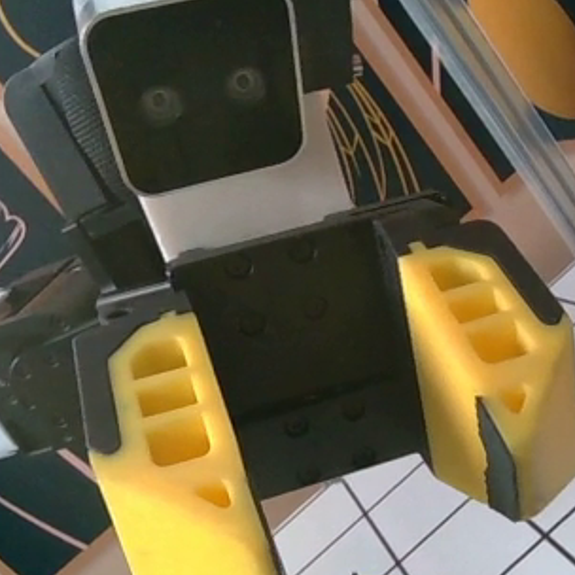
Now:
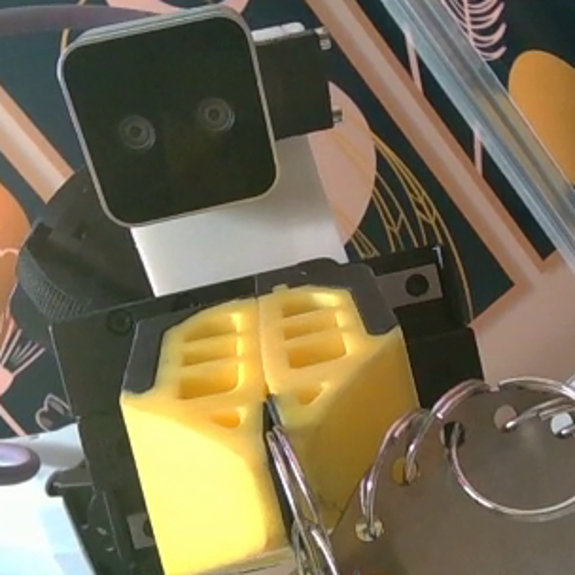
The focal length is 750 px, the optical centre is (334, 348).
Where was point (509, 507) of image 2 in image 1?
moved
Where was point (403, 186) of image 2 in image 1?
[359, 105]
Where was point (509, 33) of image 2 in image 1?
out of view
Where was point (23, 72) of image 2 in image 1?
out of view
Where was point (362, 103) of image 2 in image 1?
hidden
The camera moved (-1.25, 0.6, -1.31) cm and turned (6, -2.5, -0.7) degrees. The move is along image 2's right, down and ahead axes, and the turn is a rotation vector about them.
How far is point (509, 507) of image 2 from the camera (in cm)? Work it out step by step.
Same point in image 1: it moved, so can't triangulate
Depth by eye ≈ 11.8 cm
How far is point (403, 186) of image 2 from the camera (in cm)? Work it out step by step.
Same point in image 1: (359, 105)
Lens distortion: small
Corrected for the turn = (359, 105) rotated by (-6, 2.5, 0.7) degrees = (393, 189)
Shift in x = 393 - 403 = -10 px
Pixels from centre = 393 - 334 = 59 px
Depth = (focal length × move right - pixels from centre × move ahead) / shift = (750 × (-1.25) - 59 × (-1.31)) / (-10) = (-937.5 - (-77.29)) / (-10) = -860.21 / (-10) = 86.0 cm
